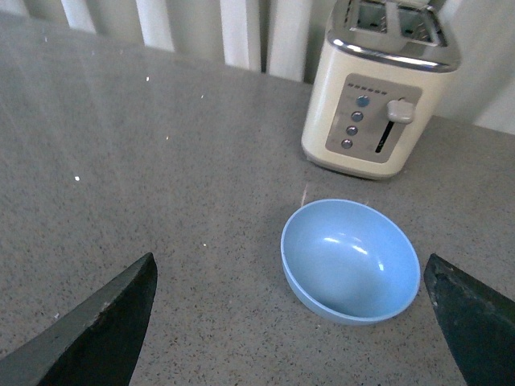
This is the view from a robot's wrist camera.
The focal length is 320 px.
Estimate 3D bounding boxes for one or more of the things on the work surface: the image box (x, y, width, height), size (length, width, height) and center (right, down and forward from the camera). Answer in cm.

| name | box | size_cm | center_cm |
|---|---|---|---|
| light blue bowl | [281, 199, 139, 126] | [13.7, 12.7, 5.6] | [8.6, 7.6, 32.4] |

